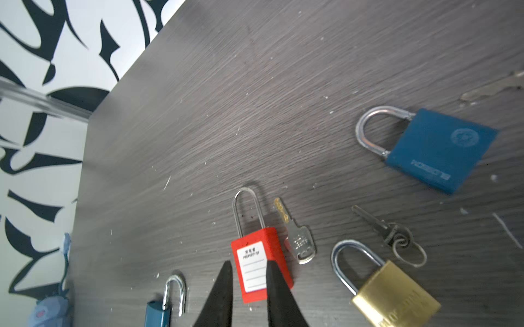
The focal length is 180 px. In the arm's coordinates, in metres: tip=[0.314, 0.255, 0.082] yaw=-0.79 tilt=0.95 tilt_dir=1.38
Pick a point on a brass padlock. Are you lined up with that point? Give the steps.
Brass padlock: pixel (392, 300)
Spot straight below the gripper: (300, 251)
Gap right in the image ≈ 0.056 m
Gap up in the image ≈ -0.019 m
Image right, in the arm's axes = (cos(yaw), sin(yaw)) = (cos(-0.79), sin(-0.79)) = (0.704, -0.710)
Image up, in the arm's axes = (-sin(yaw), cos(yaw)) = (0.710, 0.704)
Move = gap right · image right + gap up · image up = 0.056 · (0.704, -0.710) + (-0.019) · (0.710, 0.704) = (0.026, -0.053) m
Target = tip + move = (0.314, 0.255) + (0.026, -0.053) = (0.340, 0.202) m
Length of the move = √(0.026² + (-0.053)²) = 0.059 m
Lined up (within 0.02 m)? 0.059 ≥ 0.02, so no
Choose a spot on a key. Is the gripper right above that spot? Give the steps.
Key: pixel (299, 243)
Spot straight below the gripper: (300, 251)
Gap right in the image ≈ -0.001 m
Gap up in the image ≈ 0.006 m
Image right, in the arm's axes = (cos(yaw), sin(yaw)) = (cos(-0.79), sin(-0.79)) = (0.704, -0.710)
Image up, in the arm's axes = (-sin(yaw), cos(yaw)) = (0.710, 0.704)
Move = gap right · image right + gap up · image up = -0.001 · (0.704, -0.710) + 0.006 · (0.710, 0.704) = (0.004, 0.005) m
Target = tip + move = (0.314, 0.255) + (0.004, 0.005) = (0.318, 0.260) m
Length of the move = √(0.004² + 0.005²) = 0.006 m
Lined up (within 0.02 m)? 0.006 < 0.02, so yes
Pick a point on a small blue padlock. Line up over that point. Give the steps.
Small blue padlock: pixel (439, 149)
Spot straight below the gripper: (300, 251)
Gap right in the image ≈ 0.090 m
Gap up in the image ≈ 0.059 m
Image right, in the arm's axes = (cos(yaw), sin(yaw)) = (cos(-0.79), sin(-0.79)) = (0.704, -0.710)
Image up, in the arm's axes = (-sin(yaw), cos(yaw)) = (0.710, 0.704)
Move = gap right · image right + gap up · image up = 0.090 · (0.704, -0.710) + 0.059 · (0.710, 0.704) = (0.105, -0.022) m
Target = tip + move = (0.314, 0.255) + (0.105, -0.022) = (0.419, 0.233) m
Length of the move = √(0.105² + (-0.022)²) = 0.107 m
Lined up before moving (within 0.02 m)? 0.107 ≥ 0.02, so no
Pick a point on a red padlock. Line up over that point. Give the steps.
Red padlock: pixel (257, 248)
Spot straight below the gripper: (300, 251)
Gap right in the image ≈ -0.028 m
Gap up in the image ≈ 0.003 m
Image right, in the arm's axes = (cos(yaw), sin(yaw)) = (cos(-0.79), sin(-0.79)) = (0.704, -0.710)
Image up, in the arm's axes = (-sin(yaw), cos(yaw)) = (0.710, 0.704)
Move = gap right · image right + gap up · image up = -0.028 · (0.704, -0.710) + 0.003 · (0.710, 0.704) = (-0.018, 0.022) m
Target = tip + move = (0.314, 0.255) + (-0.018, 0.022) = (0.296, 0.277) m
Length of the move = √((-0.018)² + 0.022²) = 0.028 m
Lined up before moving (within 0.02 m)? 0.028 ≥ 0.02, so no
